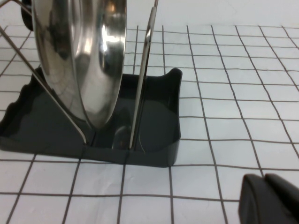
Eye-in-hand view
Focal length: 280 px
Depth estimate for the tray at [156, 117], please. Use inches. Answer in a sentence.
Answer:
The distance from the camera to the tray at [156, 117] is 15.3 inches.
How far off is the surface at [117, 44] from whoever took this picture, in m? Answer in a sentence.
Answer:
The depth of the surface at [117, 44] is 0.352 meters.
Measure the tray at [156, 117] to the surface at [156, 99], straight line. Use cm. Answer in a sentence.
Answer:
As the crow flies, the tray at [156, 117] to the surface at [156, 99] is 3.6 centimeters.
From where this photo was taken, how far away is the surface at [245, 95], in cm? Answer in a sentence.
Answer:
The z-distance from the camera to the surface at [245, 95] is 43.5 centimeters.
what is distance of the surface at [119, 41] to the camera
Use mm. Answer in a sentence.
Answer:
Relative to the camera, the surface at [119, 41] sits at a depth of 352 millimeters.
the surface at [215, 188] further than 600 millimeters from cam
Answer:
nope
